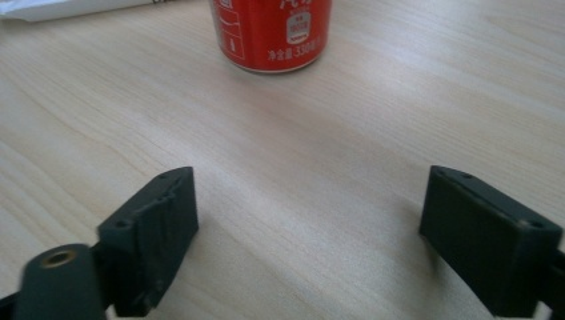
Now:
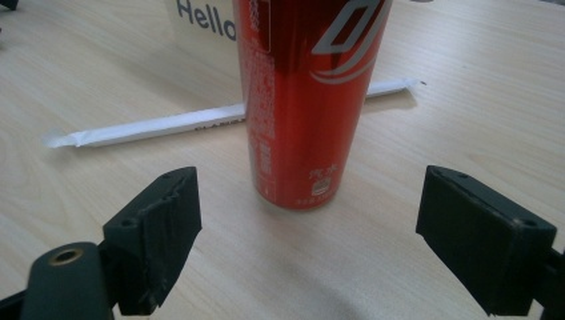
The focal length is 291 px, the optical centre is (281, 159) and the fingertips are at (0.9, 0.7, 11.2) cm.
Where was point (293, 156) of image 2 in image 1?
out of view
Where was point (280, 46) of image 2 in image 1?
out of view
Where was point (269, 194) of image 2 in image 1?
[236, 49]
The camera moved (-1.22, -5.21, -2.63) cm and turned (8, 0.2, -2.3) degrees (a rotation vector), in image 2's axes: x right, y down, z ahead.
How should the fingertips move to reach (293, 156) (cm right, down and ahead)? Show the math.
In image 1: out of view, so can't triangulate
Depth ~ 13.6 cm
Right of the camera = (x - centre x) * depth / focal length = (293 - 281) * 13.6 / 291 = 0.6 cm
Down from the camera = (y - centre y) * depth / focal length = (156 - 159) * 13.6 / 291 = -0.1 cm
From the fingertips = (right, down, depth) - fingertips = (0.6, -0.1, 13.6) - (0.9, 0.7, 11.2) = (-0.3, -0.8, 2.4) cm
Between the fingers? no
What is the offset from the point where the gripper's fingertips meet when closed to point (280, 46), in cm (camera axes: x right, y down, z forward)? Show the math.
In image 1: out of view, so can't triangulate
Depth ~ 9.8 cm
Right of the camera = (x - centre x) * depth / focal length = (280 - 281) * 9.8 / 291 = 0.0 cm
Down from the camera = (y - centre y) * depth / focal length = (46 - 159) * 9.8 / 291 = -3.8 cm
From the fingertips = (right, down, depth) - fingertips = (0.0, -3.8, 9.8) - (0.9, 0.7, 11.2) = (-0.9, -4.5, -1.4) cm
Between the fingers? no
